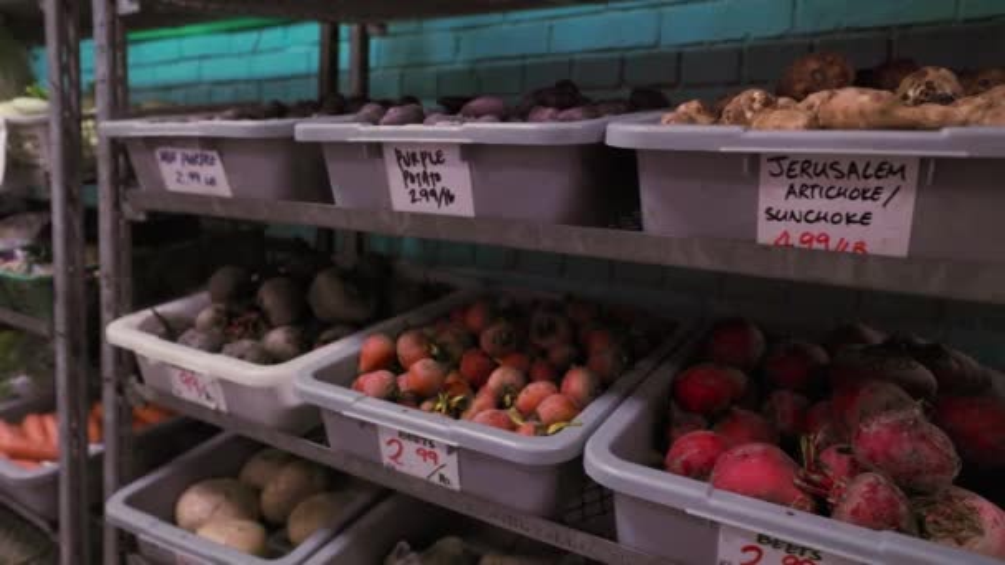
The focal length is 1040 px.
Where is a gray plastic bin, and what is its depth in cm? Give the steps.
Location: (475, 443)
Opposite edges: (300, 394), (584, 443)
Span in the image = √((584 - 300)² + (443 - 394)²) = 288 px
True span ≈ 32.8 cm
Distance = focal length × true span / span in the image = 1040 × 32.8 / 288 = 118.4 cm
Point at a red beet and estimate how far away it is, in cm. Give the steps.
Location: (761, 474)
Opposite edges: (718, 460), (815, 504)
Span in the image = √((815 - 718)² + (504 - 460)²) = 107 px
True span ≈ 10.5 cm
Distance = focal length × true span / span in the image = 1040 × 10.5 / 107 = 102.1 cm
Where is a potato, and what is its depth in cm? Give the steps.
Location: (215, 503)
Opposite edges: (176, 509), (253, 496)
Span in the image = √((253 - 176)² + (509 - 496)²) = 78 px
True span ≈ 11.8 cm
Distance = focal length × true span / span in the image = 1040 × 11.8 / 78 = 157.3 cm
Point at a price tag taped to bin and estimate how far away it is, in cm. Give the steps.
Location: (837, 202)
Opposite edges: (759, 200), (913, 205)
Span in the image = √((913 - 759)² + (205 - 200)²) = 154 px
True span ≈ 14.1 cm
Distance = focal length × true span / span in the image = 1040 × 14.1 / 154 = 95.2 cm
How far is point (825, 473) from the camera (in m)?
1.026
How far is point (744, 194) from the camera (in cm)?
99.9
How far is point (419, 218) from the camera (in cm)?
120.7
